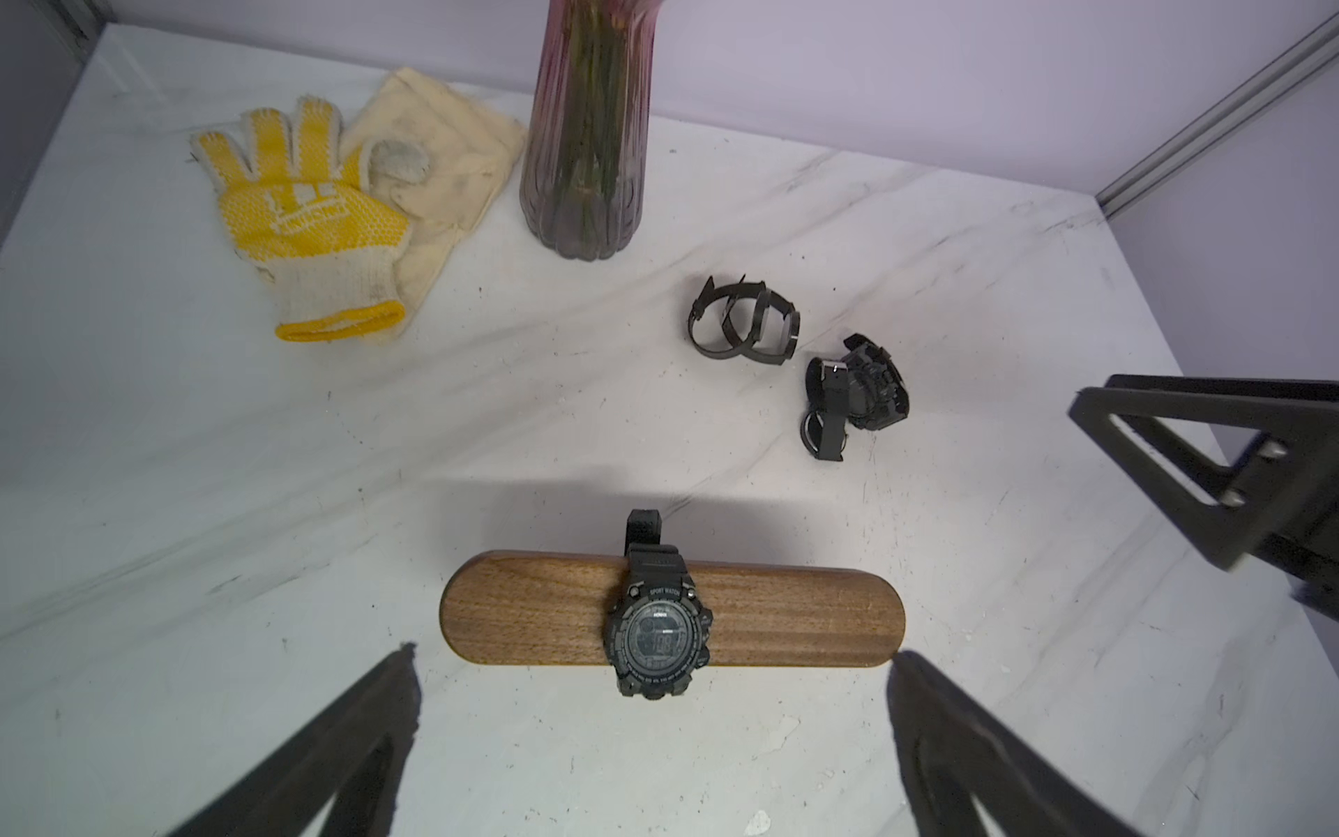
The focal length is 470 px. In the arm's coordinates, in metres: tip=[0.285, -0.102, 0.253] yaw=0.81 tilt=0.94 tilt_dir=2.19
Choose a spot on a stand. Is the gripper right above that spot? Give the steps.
Stand: at (797, 615)
Spot straight below the gripper: (580, 664)
Error right in the picture ≈ 0.117 m
Error up in the picture ≈ 0.021 m
Picture right, in the arm's axes = (cos(yaw), sin(yaw)) = (cos(0.81), sin(0.81)) = (0.689, 0.724)
Picture up, in the arm's axes = (-sin(yaw), cos(yaw)) = (-0.724, 0.689)
Move = error right × picture right + error up × picture up = 0.117 × (0.689, 0.724) + 0.021 × (-0.724, 0.689) = (0.065, 0.099) m
Goal = tip + move = (0.285, -0.102) + (0.065, 0.099) = (0.350, -0.003) m
Distance to move = √(0.065² + 0.099²) = 0.118 m
Lined up (within 0.02 m)? 0.118 ≥ 0.02, so no
